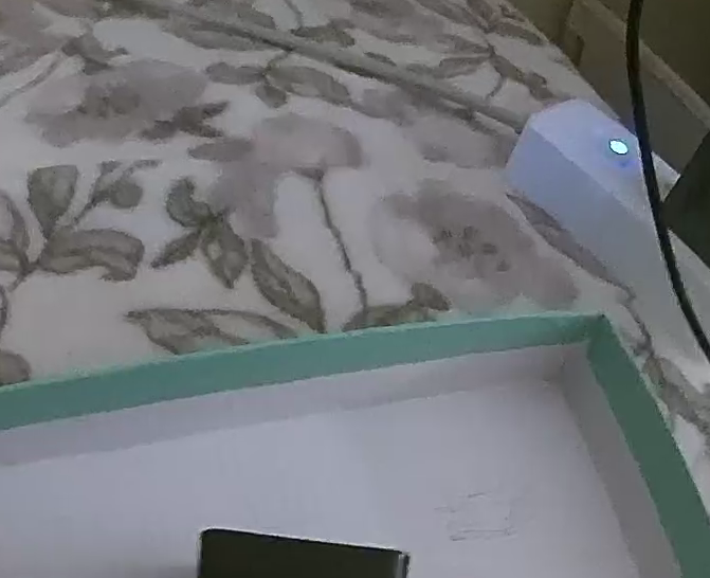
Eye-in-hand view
estimated depth of the surface at <675, 73> = 14.6 inches
estimated depth of the surface at <436, 462> = 6.6 inches
estimated depth of the surface at <174, 507> = 5.7 inches
estimated depth of the surface at <7, 335> = 6.8 inches
